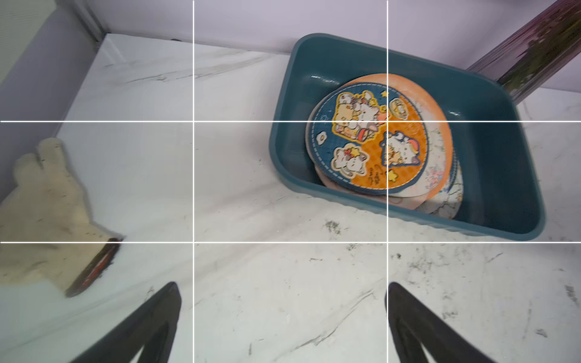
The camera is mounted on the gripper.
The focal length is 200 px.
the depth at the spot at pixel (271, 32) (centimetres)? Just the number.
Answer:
39
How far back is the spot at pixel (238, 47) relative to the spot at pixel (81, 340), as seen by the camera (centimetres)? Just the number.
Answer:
19
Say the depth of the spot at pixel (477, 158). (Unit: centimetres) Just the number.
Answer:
34
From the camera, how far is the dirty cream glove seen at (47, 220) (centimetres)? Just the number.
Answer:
25
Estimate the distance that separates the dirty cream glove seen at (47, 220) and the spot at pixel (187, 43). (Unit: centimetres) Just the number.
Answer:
34
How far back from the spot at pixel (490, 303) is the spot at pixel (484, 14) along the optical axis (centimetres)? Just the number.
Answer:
9
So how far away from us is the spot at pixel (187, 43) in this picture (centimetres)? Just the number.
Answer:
39
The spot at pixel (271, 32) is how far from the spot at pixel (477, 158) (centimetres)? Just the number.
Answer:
42
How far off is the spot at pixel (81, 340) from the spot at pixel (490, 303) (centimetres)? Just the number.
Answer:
50
